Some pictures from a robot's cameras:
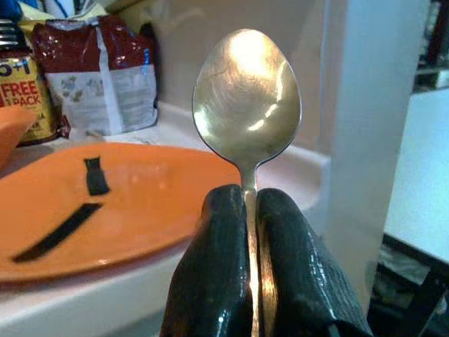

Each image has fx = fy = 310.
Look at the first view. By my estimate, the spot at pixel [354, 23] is 0.209 m from the camera.
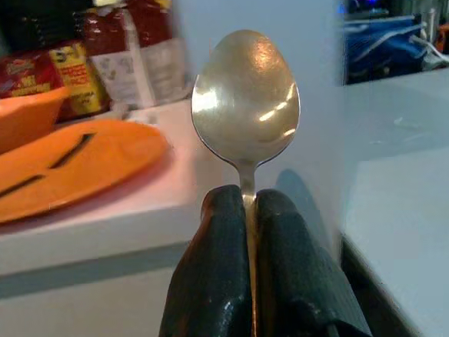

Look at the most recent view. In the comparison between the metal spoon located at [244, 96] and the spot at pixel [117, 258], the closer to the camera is the metal spoon located at [244, 96].
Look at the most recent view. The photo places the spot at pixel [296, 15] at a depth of 0.179 m.
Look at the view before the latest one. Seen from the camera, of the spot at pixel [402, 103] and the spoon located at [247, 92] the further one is the spot at pixel [402, 103].
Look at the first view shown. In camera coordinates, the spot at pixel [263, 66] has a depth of 0.123 m.
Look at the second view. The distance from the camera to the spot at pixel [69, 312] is 0.286 m.
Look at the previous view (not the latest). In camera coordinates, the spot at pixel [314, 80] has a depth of 0.243 m.
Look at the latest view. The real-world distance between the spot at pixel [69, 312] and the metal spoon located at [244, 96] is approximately 0.276 m.
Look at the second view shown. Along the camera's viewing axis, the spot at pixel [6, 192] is 0.280 m out.
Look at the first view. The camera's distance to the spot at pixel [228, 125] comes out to 0.123 m.
